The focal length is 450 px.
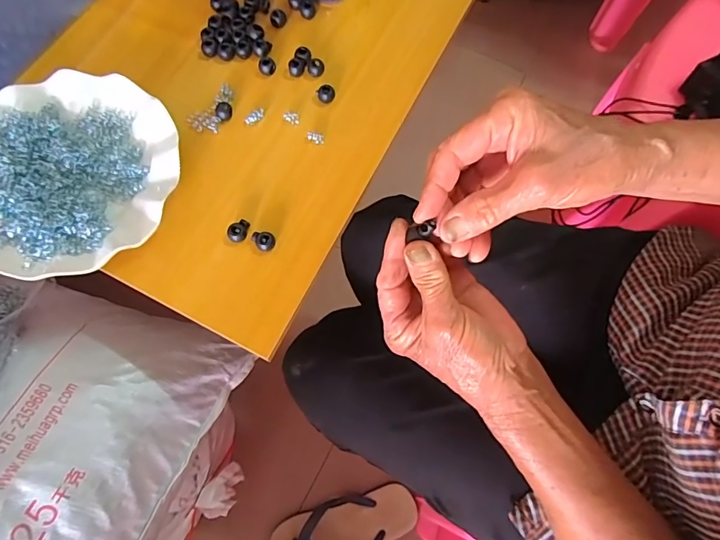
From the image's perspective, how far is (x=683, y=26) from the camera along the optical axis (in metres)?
0.71

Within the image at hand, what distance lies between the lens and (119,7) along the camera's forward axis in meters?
0.44

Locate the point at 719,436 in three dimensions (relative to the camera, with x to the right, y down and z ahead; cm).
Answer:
(22.1, 10.2, 28.1)

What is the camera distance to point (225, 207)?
37.1 centimetres

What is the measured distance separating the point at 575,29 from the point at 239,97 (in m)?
1.00

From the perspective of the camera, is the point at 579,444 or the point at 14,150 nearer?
the point at 579,444

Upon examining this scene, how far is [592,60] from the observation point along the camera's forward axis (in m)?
1.04

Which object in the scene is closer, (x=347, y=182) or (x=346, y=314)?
(x=347, y=182)

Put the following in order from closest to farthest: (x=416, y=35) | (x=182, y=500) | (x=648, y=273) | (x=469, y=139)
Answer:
1. (x=469, y=139)
2. (x=648, y=273)
3. (x=416, y=35)
4. (x=182, y=500)

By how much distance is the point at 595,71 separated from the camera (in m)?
1.03

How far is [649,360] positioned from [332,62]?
37.2cm

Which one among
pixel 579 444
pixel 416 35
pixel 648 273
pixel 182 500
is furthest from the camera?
pixel 182 500

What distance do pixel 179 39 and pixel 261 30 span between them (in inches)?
3.28

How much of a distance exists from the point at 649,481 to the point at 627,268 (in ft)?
0.59

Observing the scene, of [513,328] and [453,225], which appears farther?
[513,328]

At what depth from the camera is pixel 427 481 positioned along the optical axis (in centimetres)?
39.4

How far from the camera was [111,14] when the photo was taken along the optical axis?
439 mm

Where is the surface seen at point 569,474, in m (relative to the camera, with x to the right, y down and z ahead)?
(0.137, 0.134, 0.297)

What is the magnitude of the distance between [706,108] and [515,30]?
598mm

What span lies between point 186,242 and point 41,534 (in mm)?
264

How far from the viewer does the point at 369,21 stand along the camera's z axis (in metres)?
0.44

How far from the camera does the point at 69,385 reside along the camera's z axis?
0.40 m

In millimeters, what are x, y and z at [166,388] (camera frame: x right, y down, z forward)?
(-193, 118, 439)
